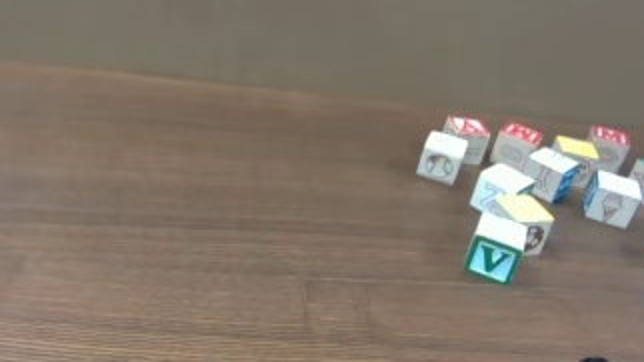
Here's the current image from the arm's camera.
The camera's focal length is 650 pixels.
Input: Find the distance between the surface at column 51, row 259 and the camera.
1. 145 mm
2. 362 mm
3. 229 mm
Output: 2.
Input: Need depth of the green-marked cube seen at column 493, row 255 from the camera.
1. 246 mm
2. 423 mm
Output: 2.
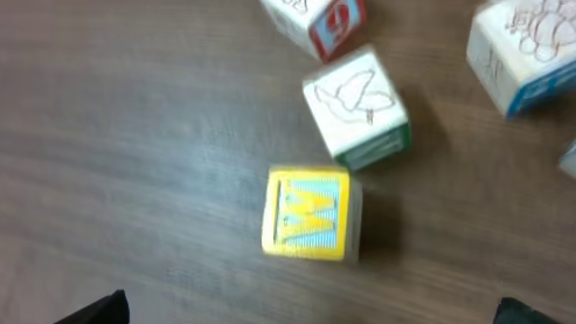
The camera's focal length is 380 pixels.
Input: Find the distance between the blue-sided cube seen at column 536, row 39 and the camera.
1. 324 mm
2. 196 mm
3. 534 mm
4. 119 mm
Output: 4.
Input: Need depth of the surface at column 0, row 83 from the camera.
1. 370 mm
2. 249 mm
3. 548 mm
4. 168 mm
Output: 2.
